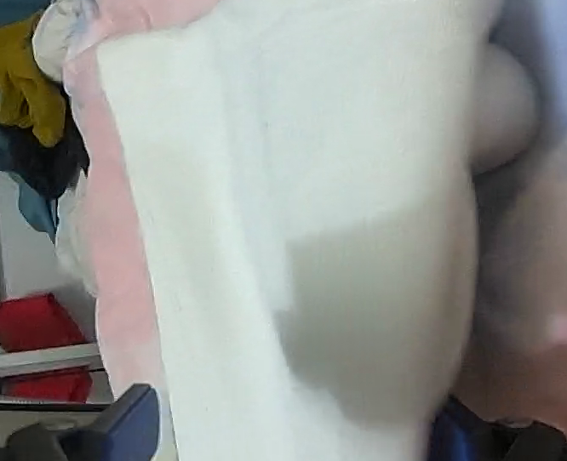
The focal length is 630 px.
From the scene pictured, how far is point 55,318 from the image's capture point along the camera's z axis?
1672 millimetres

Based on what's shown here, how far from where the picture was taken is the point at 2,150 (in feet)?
4.810

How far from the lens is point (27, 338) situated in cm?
164.7

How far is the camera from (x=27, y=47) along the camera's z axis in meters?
1.286

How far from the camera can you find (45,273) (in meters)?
1.717
